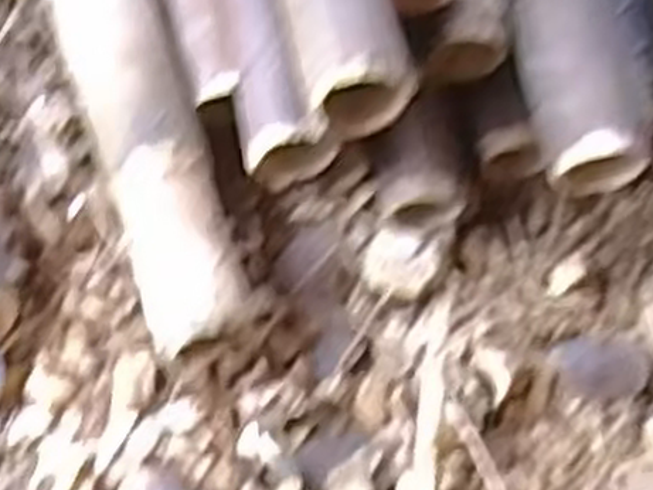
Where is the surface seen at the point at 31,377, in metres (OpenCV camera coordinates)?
(-0.182, 0.082, 0.670)

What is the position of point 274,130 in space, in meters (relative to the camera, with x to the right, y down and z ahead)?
(-0.031, -0.068, 0.647)

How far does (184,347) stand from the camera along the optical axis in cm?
64.1

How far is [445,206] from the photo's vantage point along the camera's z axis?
2.333 ft

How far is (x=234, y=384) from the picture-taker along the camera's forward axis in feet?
2.177

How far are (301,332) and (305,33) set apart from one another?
7.43 inches

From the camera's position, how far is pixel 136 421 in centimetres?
65.5

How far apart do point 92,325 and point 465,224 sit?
0.255 metres

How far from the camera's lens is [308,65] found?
62.0 centimetres

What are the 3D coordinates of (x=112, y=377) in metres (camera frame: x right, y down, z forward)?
(-0.130, 0.080, 0.661)

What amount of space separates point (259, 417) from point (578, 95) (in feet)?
0.886

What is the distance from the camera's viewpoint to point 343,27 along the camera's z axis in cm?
61.0

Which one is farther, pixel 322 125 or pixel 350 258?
pixel 350 258

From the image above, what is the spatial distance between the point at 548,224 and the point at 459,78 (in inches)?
4.68

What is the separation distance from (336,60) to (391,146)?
0.127 meters

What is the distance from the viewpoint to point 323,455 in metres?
0.675

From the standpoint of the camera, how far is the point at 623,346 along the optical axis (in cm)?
71.5

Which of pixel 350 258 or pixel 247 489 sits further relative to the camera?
pixel 350 258

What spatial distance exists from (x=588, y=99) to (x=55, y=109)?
345 millimetres

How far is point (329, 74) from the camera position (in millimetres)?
605
